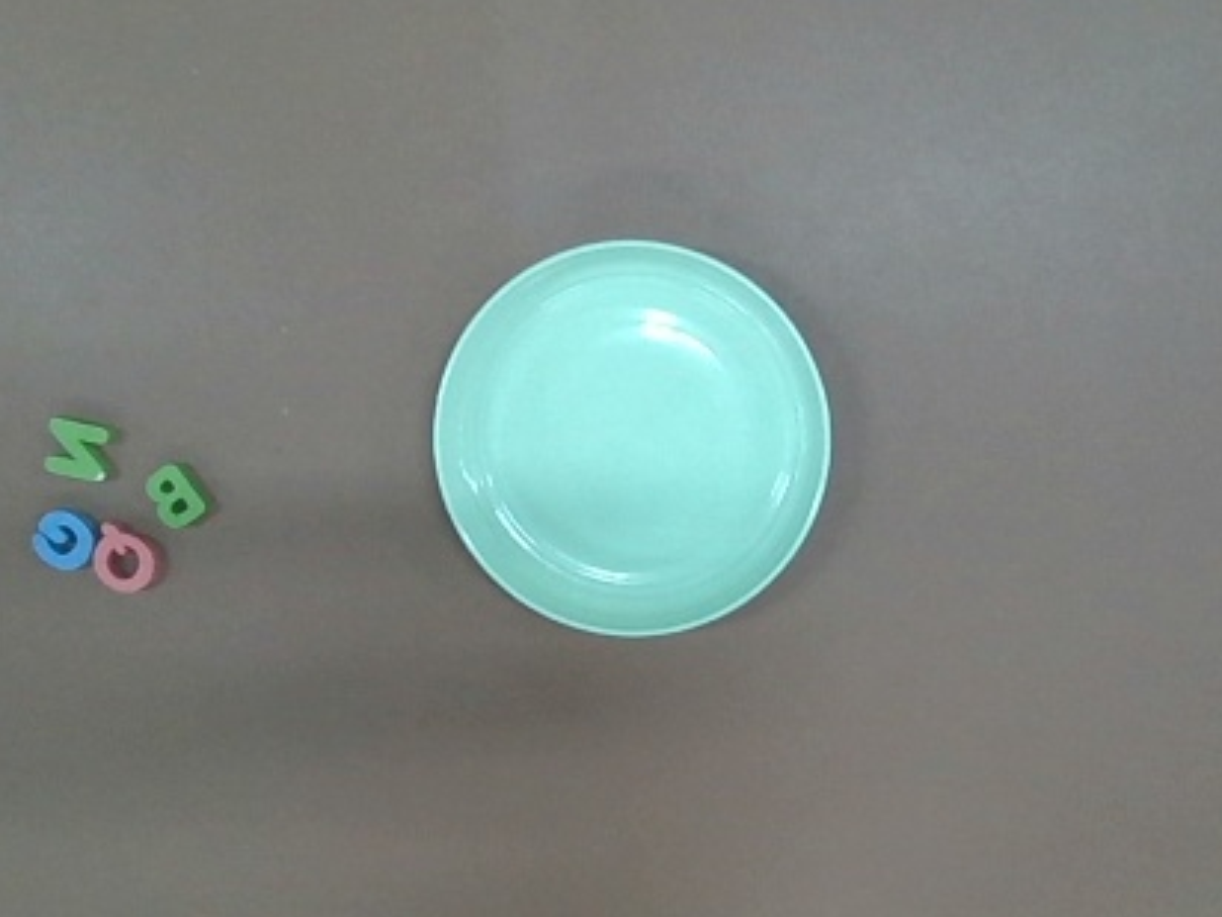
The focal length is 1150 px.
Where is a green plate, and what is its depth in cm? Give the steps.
Position in the image: (633, 437)
Edge pixels: (434, 439), (831, 439)
Span in the image = 831 - 434 = 397 px
Real span ≈ 19.8 cm
Depth = focal length × real span / span in the image = 1150 × 19.8 / 397 = 57.4 cm
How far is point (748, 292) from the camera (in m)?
0.561
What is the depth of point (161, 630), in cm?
62.2
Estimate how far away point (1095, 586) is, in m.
0.608
